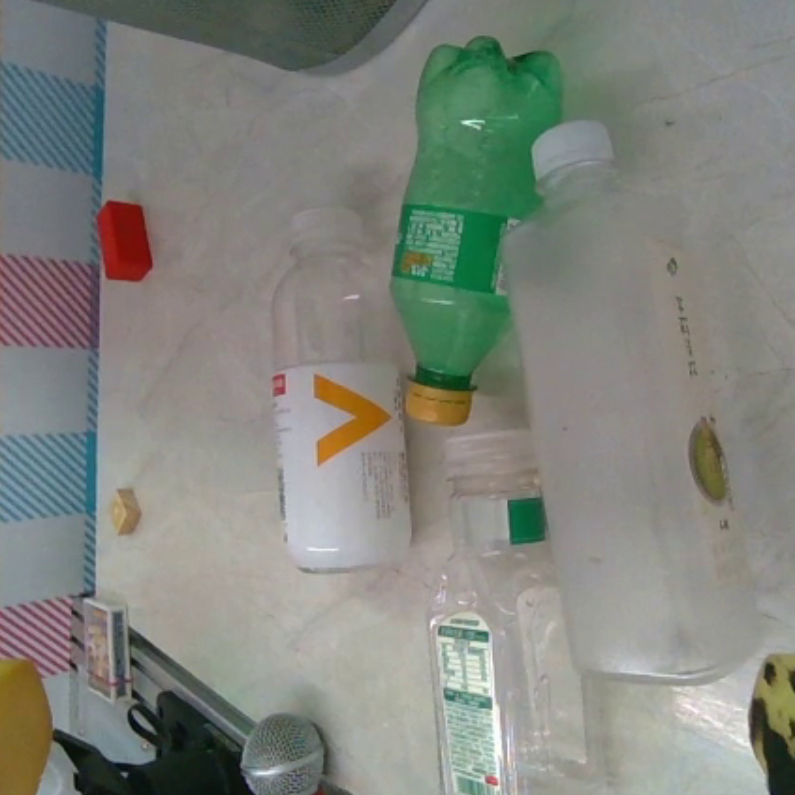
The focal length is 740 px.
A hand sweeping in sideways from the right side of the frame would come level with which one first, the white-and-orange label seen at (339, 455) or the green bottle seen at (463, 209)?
The green bottle.

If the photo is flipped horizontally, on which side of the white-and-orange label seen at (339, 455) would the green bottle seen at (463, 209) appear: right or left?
Left.

